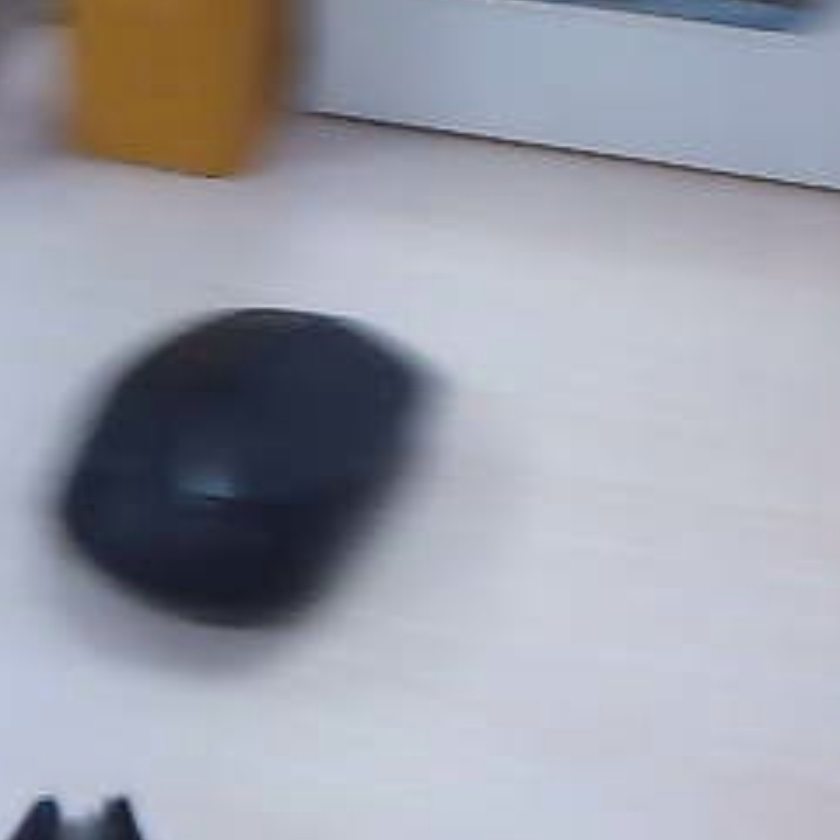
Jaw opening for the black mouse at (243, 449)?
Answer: 6 centimeters wide.
